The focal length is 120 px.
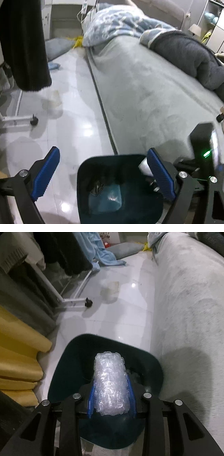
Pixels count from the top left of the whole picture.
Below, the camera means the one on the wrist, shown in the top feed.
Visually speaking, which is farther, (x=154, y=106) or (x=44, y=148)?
(x=44, y=148)

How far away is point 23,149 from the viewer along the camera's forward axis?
1.567ft

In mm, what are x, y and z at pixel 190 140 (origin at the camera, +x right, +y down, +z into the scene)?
(94, 33, 122)

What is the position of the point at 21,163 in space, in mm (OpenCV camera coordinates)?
(-427, 248, 433)

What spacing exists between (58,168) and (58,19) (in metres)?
1.652

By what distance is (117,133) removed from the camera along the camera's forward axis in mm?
521

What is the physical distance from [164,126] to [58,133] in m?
0.519

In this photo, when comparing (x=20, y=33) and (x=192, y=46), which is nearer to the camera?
(x=20, y=33)

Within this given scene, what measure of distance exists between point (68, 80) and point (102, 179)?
0.723 m

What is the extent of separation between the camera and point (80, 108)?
0.736m

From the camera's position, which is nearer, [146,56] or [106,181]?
[146,56]

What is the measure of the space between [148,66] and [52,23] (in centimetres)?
151.9

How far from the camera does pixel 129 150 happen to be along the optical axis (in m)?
0.430

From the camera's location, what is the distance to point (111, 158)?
1.038 feet

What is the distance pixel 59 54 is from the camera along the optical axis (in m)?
1.037

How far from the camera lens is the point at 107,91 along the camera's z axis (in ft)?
2.031

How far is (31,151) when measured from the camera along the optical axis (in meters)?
0.489
